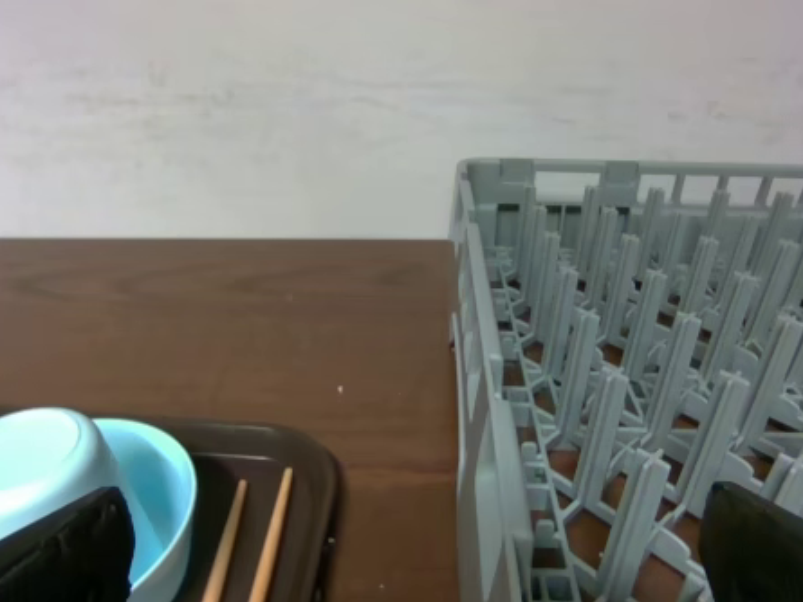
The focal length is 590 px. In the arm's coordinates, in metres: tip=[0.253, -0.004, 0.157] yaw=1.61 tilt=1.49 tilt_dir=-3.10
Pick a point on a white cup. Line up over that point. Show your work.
White cup: at (29, 462)
Spot straight below the gripper: below the image
Gap right in the image ≈ -0.138 m
Gap up in the image ≈ 0.094 m
Image right, in the arm's axes = (cos(yaw), sin(yaw)) = (cos(1.61), sin(1.61)) = (-0.039, 0.999)
Image up, in the arm's axes = (-sin(yaw), cos(yaw)) = (-0.999, -0.039)
Move = gap right × image right + gap up × image up = -0.138 × (-0.039, 0.999) + 0.094 × (-0.999, -0.039) = (-0.089, -0.142) m
Goal = tip + move = (0.253, -0.004) + (-0.089, -0.142) = (0.164, -0.146) m
Length of the move = √((-0.089)² + (-0.142)²) = 0.168 m
Lined up already (within 0.02 m)? 0.168 ≥ 0.02, so no
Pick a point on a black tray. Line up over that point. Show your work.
Black tray: at (237, 451)
Spot straight below the gripper: below the image
Gap right in the image ≈ -0.100 m
Gap up in the image ≈ 0.193 m
Image right, in the arm's axes = (cos(yaw), sin(yaw)) = (cos(1.61), sin(1.61)) = (-0.039, 0.999)
Image up, in the arm's axes = (-sin(yaw), cos(yaw)) = (-0.999, -0.039)
Move = gap right × image right + gap up × image up = -0.100 × (-0.039, 0.999) + 0.193 × (-0.999, -0.039) = (-0.189, -0.107) m
Goal = tip + move = (0.253, -0.004) + (-0.189, -0.107) = (0.064, -0.111) m
Length of the move = √((-0.189)² + (-0.107)²) = 0.217 m
Lined up already (within 0.02 m)? 0.217 ≥ 0.02, so no
